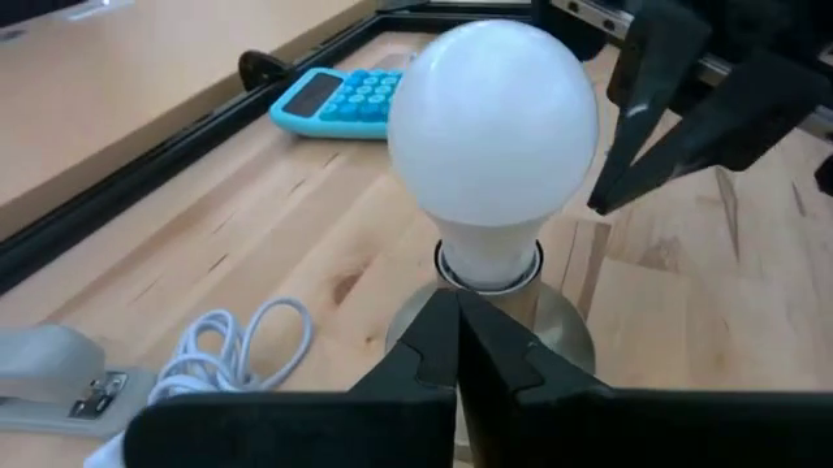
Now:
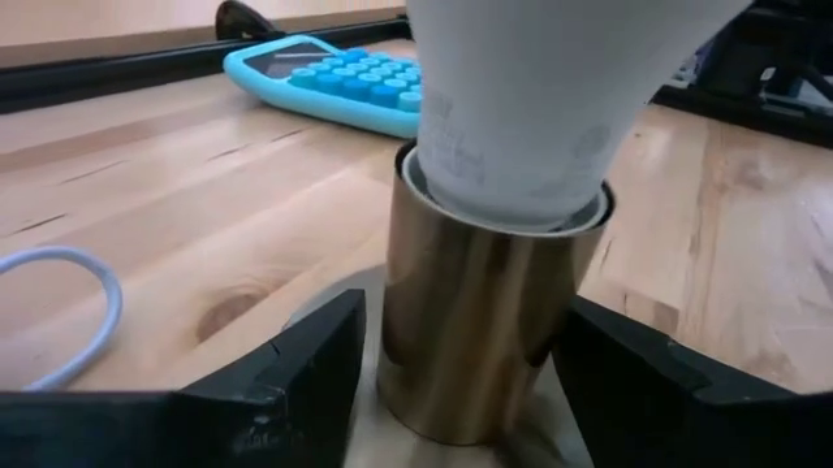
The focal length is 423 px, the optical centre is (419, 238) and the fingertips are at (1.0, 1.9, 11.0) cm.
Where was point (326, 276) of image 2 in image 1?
[391, 254]
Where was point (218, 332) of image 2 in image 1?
[345, 298]
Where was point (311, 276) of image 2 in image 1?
[382, 256]
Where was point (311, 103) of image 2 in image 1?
[341, 130]
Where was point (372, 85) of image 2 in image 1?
[380, 106]
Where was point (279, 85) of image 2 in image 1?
[313, 122]
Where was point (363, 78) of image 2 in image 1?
[372, 101]
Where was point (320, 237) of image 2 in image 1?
[379, 231]
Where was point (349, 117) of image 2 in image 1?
[370, 135]
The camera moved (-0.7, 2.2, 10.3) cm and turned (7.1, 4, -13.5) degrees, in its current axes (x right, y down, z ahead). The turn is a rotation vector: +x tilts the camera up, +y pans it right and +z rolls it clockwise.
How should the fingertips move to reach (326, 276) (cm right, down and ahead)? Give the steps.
Same point in image 1: (391, 254)
Lens distortion: small
With the camera's turn undone = (391, 254) rotated by (-7.1, -4, 13.5) degrees = (352, 296)
Shift in x = 352 − 326 = 26 px
Pixels from centre = 352 − 419 = -67 px
Depth = (focal length × move right − pixels from centre × move ahead) ÷ shift = (423 × (-0.7) − (-67) × 10.3) ÷ 26 = (-296.1 − (-690.1)) ÷ 26 = 394 ÷ 26 = 15.2 cm
Right of the camera = (x − centre x) × depth ÷ focal length = (326 − 419) × 15.2 ÷ 423 = -3.3 cm
Down from the camera = (y − centre y) × depth ÷ focal length = (276 − 238) × 15.2 ÷ 423 = 1.4 cm
Offset = (right, down, depth) − fingertips = (-3.3, 1.4, 15.2) − (1.0, 1.9, 11.0) = (-4.3, -0.5, 4.2) cm
Between the fingers? no
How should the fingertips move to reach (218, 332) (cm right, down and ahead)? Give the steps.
Same point in image 1: (345, 298)
Lens distortion: small
With the camera's turn undone = (345, 298) rotated by (-7.1, -4, 13.5) degrees = (293, 330)
Shift in x = 293 − 218 = 75 px
Pixels from centre = 293 − 419 = -126 px
Depth = (focal length × move right − pixels from centre × move ahead) ÷ shift = (423 × (-0.7) − (-126) × 10.3) ÷ 75 = (-296.1 − (-1297.8)) ÷ 75 = 1001.7 ÷ 75 = 13.4 cm
Right of the camera = (x − centre x) × depth ÷ focal length = (218 − 419) × 13.4 ÷ 423 = -6.4 cm
Down from the camera = (y − centre y) × depth ÷ focal length = (332 − 238) × 13.4 ÷ 423 = 3.0 cm
Offset = (right, down, depth) − fingertips = (-6.4, 3.0, 13.4) − (1.0, 1.9, 11.0) = (-7.4, 1.1, 2.4) cm
Between the fingers? no
